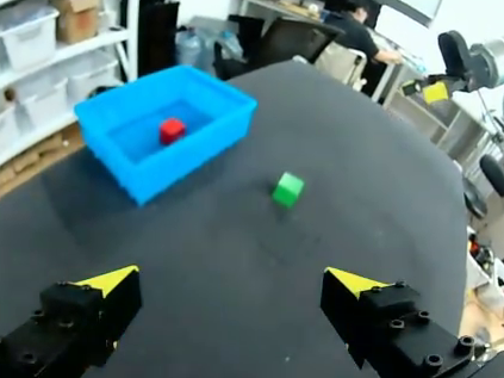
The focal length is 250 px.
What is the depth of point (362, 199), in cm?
38.6
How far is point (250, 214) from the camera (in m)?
0.33
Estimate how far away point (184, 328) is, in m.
0.21
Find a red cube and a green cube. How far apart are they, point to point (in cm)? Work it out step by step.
Red cube: at (170, 131), depth: about 35.6 cm
Green cube: at (288, 191), depth: about 33.0 cm
Difference in the image plane: about 18.6 cm
Depth difference = 35.6 - 33.0 = 2.6 cm
Straight-line distance = sqrt(difference in the image plane^2 + depth difference^2) = sqrt(18.6^2 + 2.6^2) = 18.8 cm
